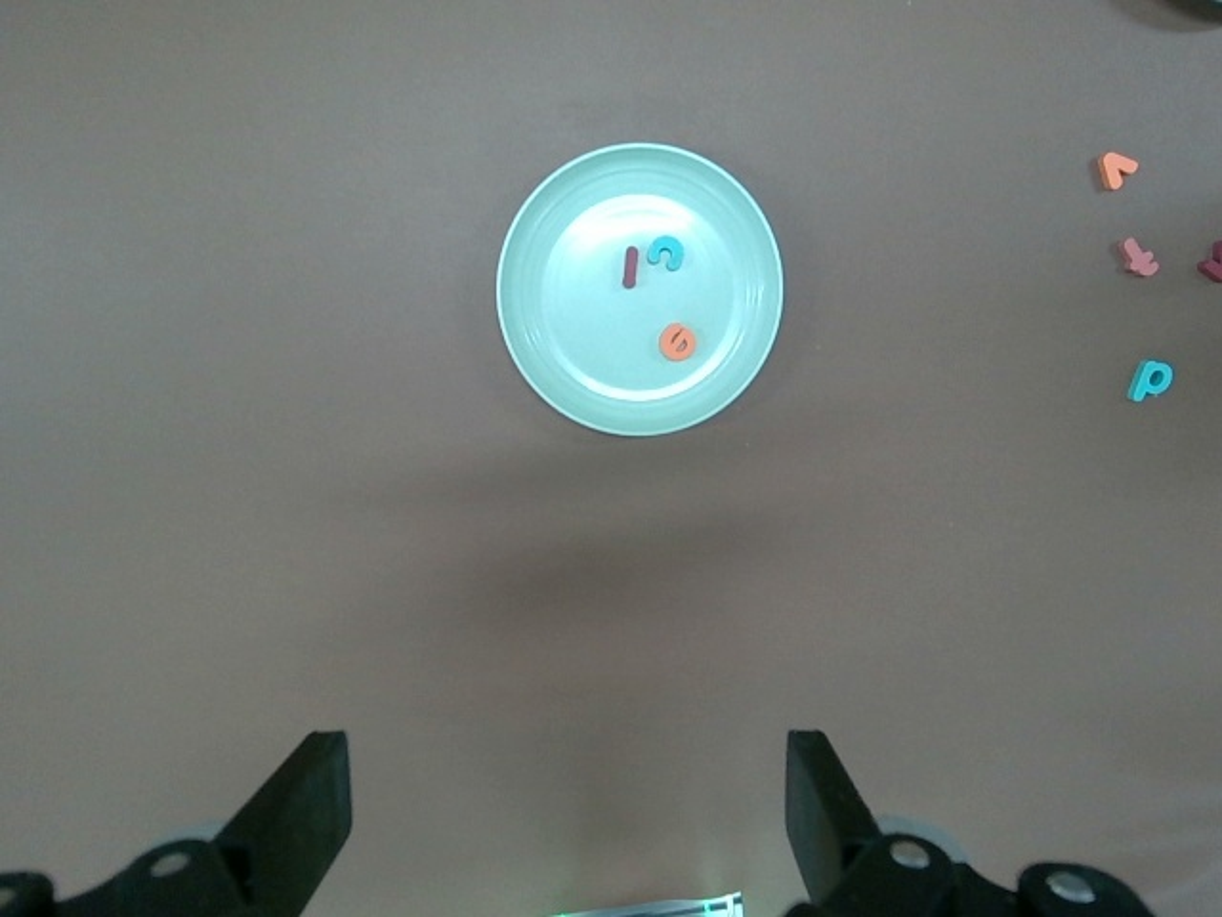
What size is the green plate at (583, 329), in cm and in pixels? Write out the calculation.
Real span ≈ 19.6 cm
Edge pixels: (639, 144), (639, 434)
Span in the image = 434 − 144 = 290 px
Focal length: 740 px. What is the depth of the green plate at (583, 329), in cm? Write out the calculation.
Depth = focal length × real span ÷ span in the image = 740 × 19.6 ÷ 290 = 50.0 cm
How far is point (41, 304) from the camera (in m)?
0.521
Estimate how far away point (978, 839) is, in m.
0.655
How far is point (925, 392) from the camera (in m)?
0.557
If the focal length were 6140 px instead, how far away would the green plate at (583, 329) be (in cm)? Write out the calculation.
Depth = focal length × real span ÷ span in the image = 6140 × 19.6 ÷ 290 = 415.0 cm
